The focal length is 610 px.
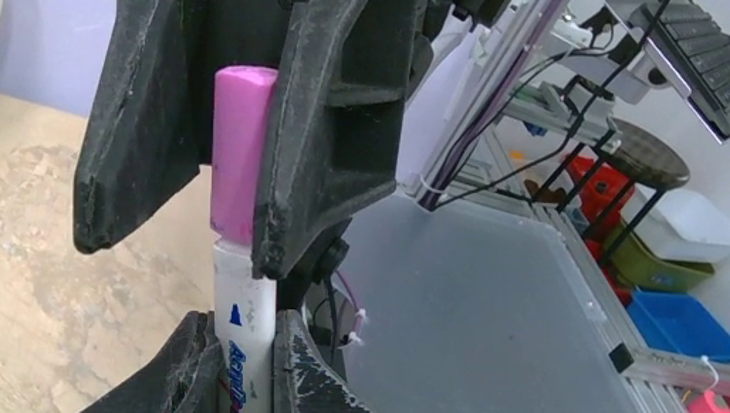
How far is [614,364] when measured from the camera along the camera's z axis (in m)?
0.81

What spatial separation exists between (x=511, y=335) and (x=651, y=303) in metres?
2.08

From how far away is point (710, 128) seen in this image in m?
0.60

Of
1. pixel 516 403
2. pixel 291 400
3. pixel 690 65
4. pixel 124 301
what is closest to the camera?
pixel 291 400

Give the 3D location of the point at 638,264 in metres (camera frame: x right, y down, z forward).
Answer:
(1.079, 0.236, 2.604)

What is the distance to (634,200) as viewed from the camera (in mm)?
2692

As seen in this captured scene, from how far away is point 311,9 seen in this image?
0.354 ft

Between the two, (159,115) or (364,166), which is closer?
(159,115)

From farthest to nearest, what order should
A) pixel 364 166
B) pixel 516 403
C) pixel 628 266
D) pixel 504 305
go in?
pixel 628 266 → pixel 504 305 → pixel 516 403 → pixel 364 166

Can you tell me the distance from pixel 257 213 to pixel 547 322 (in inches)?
30.97

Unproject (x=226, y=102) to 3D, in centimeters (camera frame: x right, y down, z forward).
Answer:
(-2.3, -1.7, 10.0)

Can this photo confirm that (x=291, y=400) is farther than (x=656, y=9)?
No

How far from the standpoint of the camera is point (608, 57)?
813 millimetres

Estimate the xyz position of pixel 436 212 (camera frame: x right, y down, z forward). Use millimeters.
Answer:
(100, 9, 911)

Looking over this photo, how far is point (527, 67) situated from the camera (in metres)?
0.80

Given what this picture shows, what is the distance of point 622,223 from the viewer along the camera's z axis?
269.5 cm

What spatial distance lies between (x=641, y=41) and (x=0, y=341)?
61.9cm

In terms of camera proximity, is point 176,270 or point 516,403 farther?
point 516,403

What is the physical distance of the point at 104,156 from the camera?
0.09 meters

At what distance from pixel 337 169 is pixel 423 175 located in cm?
75.6

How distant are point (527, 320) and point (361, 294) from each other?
23.8 cm

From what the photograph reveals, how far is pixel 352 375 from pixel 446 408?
0.10m

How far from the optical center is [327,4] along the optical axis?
0.358ft
